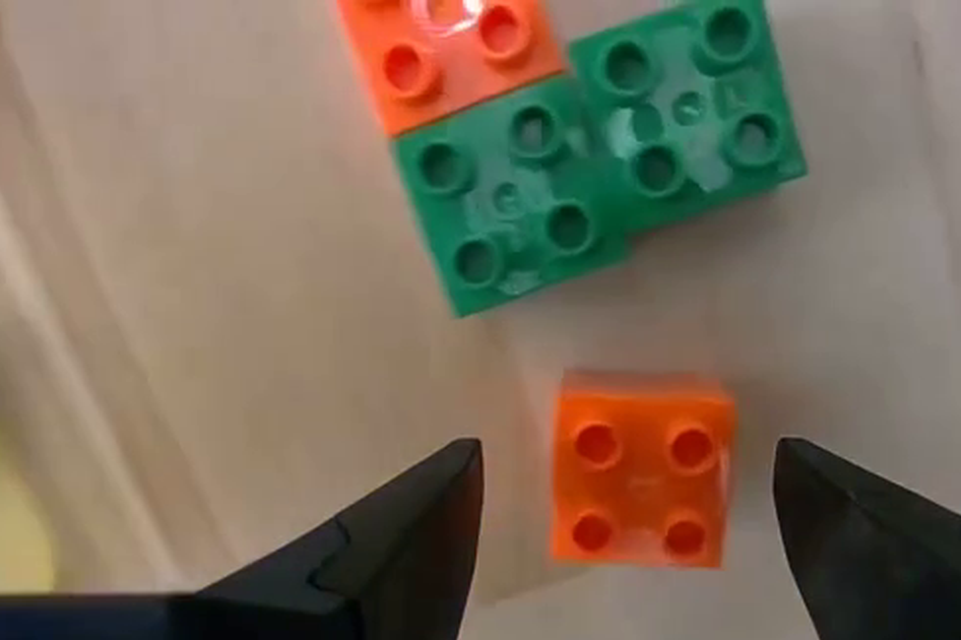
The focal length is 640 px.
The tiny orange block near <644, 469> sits 112 mm from the camera.
